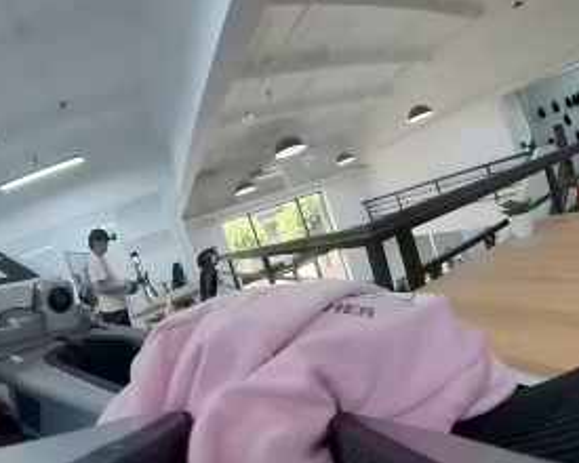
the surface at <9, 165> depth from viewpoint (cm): 423
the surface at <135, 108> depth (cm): 473
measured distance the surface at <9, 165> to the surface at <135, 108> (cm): 243
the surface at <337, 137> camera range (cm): 649
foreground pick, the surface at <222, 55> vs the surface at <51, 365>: surface at <51, 365>
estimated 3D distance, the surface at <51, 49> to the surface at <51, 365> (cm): 423
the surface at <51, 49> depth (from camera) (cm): 278
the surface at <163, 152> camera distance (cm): 542
